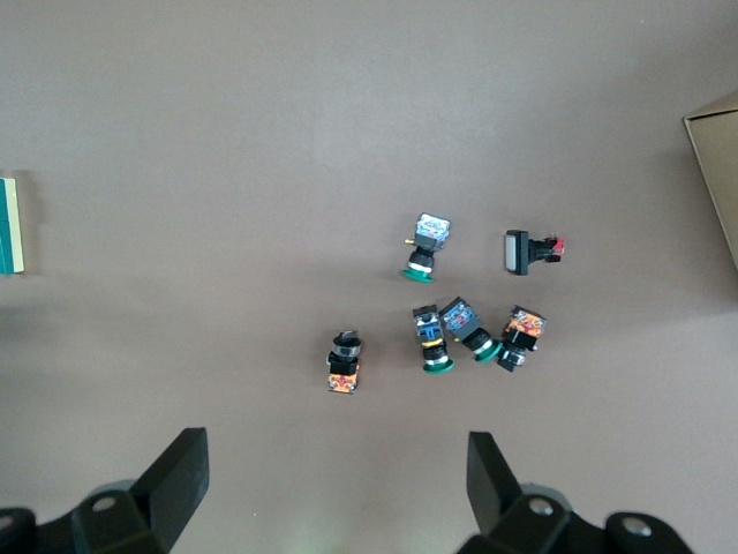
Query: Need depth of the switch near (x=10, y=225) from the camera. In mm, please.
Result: 558 millimetres
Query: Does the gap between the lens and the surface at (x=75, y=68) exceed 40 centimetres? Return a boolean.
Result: true
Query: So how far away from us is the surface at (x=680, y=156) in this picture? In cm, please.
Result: 50.2 centimetres
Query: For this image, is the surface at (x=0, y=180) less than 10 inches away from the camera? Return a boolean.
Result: false
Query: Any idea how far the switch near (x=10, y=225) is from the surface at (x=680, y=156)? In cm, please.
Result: 81.2 centimetres
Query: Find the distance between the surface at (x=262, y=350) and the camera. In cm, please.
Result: 58.5 centimetres
